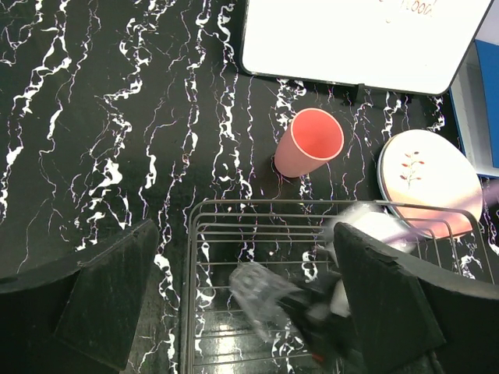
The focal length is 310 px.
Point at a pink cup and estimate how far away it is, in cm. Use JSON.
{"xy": [313, 140], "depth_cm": 46.6}
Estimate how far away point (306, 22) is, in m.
0.50
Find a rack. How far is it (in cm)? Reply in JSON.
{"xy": [274, 233], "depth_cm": 46.2}
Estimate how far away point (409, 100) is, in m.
0.63
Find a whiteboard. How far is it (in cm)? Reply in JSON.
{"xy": [406, 46], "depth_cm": 53.7}
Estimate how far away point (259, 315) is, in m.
0.37
